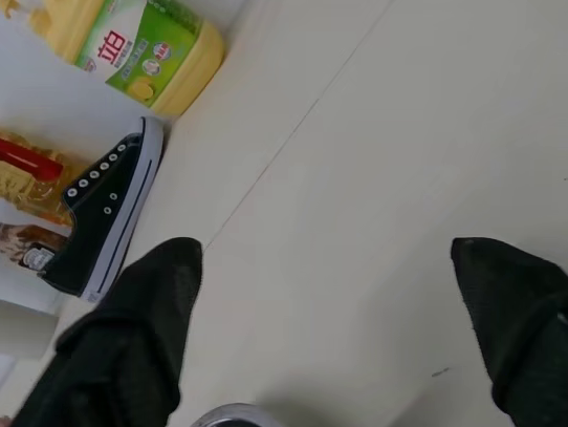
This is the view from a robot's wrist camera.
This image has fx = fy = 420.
From the viewpoint of this photo, the spot at <499, 278> is 8.0cm away.
Relative to the camera, the spot at <389, 59> sits at a depth of 22.9cm.
As the crow flies, the spot at <499, 278> to the spot at <300, 143> is 20.2cm.
Weighing the spot at <300, 143> against the spot at <111, 165> for camera distance, the nearer is the spot at <300, 143>.
Of the spot at <109, 159> and the spot at <276, 24>, the one farther from the camera is the spot at <109, 159>.
